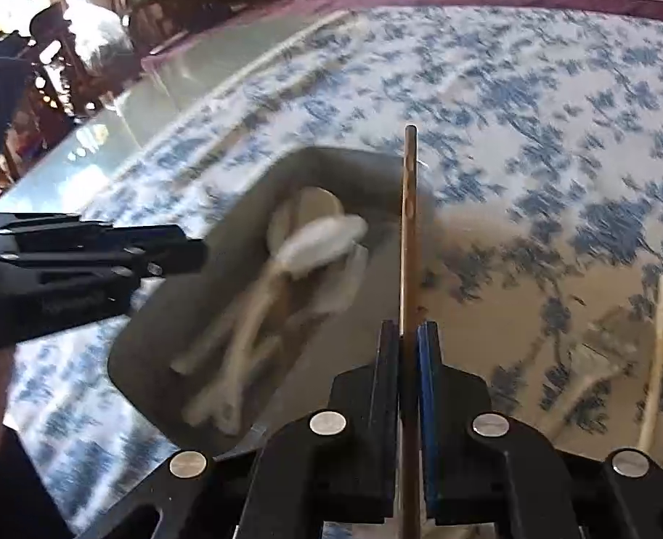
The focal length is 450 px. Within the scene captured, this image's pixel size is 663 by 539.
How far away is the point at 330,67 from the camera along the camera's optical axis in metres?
0.557

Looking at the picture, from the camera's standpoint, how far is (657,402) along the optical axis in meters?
0.168

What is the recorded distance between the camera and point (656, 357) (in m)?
0.182

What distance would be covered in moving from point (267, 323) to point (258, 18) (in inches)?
61.41

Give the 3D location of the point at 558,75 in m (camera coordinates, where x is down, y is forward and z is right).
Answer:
(-0.204, 0.394, 0.235)

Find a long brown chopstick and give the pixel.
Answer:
[409,229]

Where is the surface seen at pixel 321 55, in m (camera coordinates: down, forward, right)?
(-0.310, 0.602, -0.023)

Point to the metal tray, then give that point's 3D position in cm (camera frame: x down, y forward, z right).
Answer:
(157, 339), at (4.5, 26.3, -11.0)

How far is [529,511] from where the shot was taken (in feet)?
0.187

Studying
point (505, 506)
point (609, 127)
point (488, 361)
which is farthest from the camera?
point (609, 127)

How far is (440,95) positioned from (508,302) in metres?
0.266

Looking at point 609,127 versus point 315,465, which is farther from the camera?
point 609,127

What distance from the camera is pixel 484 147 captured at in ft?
1.128

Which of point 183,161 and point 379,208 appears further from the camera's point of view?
point 183,161

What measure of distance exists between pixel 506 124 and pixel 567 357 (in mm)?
234

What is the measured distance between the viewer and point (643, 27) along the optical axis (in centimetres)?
42.9

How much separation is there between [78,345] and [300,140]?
288 millimetres

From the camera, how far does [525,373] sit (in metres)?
0.208

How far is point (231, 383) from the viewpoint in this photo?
23.7 centimetres
